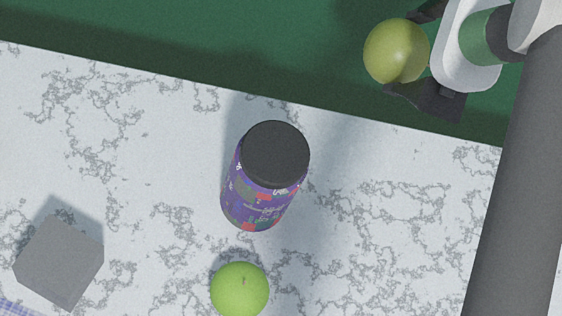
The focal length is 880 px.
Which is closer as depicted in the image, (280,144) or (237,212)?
(280,144)

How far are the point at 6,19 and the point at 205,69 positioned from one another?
0.289 meters

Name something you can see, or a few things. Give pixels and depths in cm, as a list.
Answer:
- jar (264, 175): 80.6 cm
- cube (59, 263): 82.8 cm

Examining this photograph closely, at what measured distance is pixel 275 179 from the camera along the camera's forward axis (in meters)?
0.806

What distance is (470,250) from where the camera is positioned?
3.204 feet

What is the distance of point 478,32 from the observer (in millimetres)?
642

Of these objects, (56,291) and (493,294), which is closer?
(493,294)

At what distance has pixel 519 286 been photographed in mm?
448

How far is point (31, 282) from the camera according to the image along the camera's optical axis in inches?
32.94

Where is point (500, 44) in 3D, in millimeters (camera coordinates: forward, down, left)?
(618, -80, -154)

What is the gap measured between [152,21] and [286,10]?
0.195 metres

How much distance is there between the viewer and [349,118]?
101.0 centimetres

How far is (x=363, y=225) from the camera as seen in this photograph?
0.964m

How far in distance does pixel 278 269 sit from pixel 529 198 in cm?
48.2

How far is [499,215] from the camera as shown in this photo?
0.478m

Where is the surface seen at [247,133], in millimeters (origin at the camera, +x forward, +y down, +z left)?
(819, -23, 31)

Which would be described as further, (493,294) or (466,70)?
(466,70)

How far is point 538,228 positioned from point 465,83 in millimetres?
232
